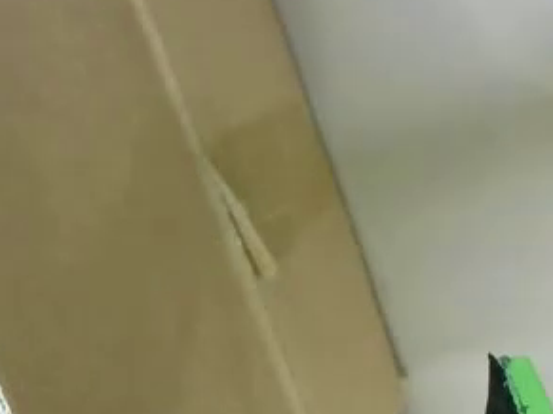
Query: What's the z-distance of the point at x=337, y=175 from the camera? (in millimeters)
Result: 312mm.
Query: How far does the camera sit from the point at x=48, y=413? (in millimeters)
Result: 123mm.
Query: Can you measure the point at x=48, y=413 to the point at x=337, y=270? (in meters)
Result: 0.18m.
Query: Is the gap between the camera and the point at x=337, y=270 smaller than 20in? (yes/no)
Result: Yes.
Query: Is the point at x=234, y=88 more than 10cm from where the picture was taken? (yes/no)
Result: Yes.
